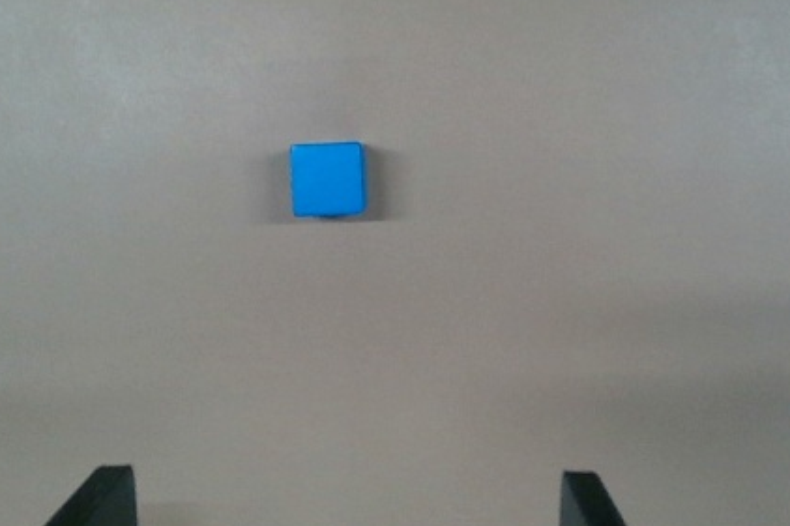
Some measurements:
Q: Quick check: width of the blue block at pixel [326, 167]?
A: Somewhere near 5.1cm.
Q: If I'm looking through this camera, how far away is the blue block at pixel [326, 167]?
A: I'd estimate 49.3cm.
